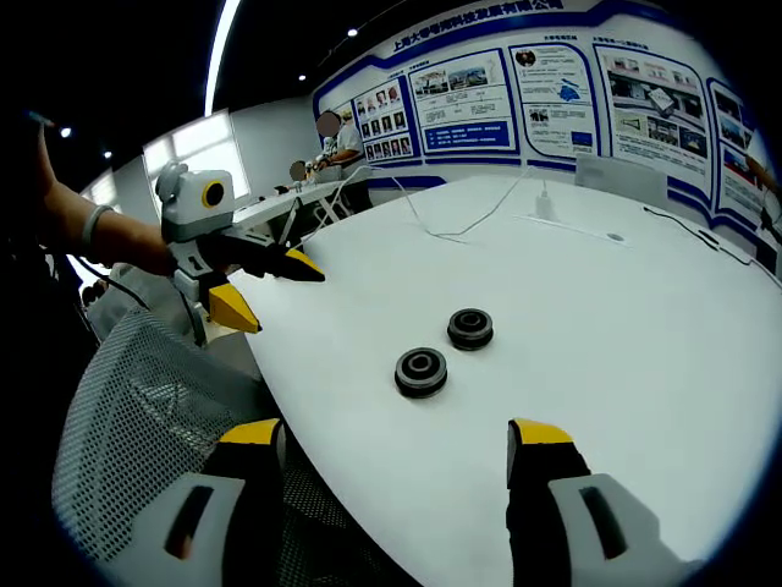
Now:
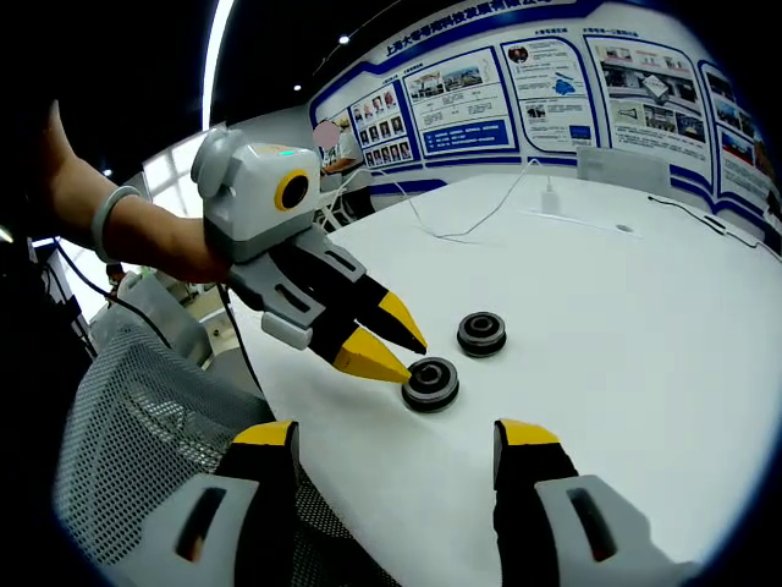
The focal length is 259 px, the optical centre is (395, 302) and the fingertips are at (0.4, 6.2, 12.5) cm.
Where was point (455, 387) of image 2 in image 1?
[444, 376]
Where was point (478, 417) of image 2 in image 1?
[467, 406]
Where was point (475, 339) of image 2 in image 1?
[464, 333]
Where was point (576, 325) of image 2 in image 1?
[561, 326]
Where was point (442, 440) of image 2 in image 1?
[432, 424]
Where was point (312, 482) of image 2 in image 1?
[307, 460]
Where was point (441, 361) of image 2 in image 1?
[432, 351]
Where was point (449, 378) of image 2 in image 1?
[438, 367]
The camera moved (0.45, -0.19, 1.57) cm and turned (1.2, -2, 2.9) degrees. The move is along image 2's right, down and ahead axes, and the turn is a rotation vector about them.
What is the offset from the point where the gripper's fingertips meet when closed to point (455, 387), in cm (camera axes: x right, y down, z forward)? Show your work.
Same point in image 1: (444, 376)
Lens distortion: small
Without the rotation = (444, 376) rotated by (-1.2, 2, -2.9) degrees = (458, 380)
Disparity in y = 380 − 387 = -7 px, too small to triangulate
Estimated depth ≈ 17.9 cm
Right of the camera ≈ 4.4 cm
Down from the camera ≈ 6.2 cm
From the fingertips = (right, down, depth) − fingertips = (4.4, 6.2, 17.9) − (0.4, 6.2, 12.5) = (4.0, 0.0, 5.4) cm
Between the fingers? no
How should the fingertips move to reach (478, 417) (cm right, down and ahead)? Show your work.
Same point in image 1: (467, 406)
Lens distortion: too large to triangulate
Estimated depth ≈ 16.7 cm
Right of the camera ≈ 5.9 cm
Down from the camera ≈ 8.3 cm
From the fingertips = (right, down, depth) − fingertips = (5.9, 8.3, 16.7) − (0.4, 6.2, 12.5) = (5.5, 2.1, 4.2) cm
Between the fingers? no
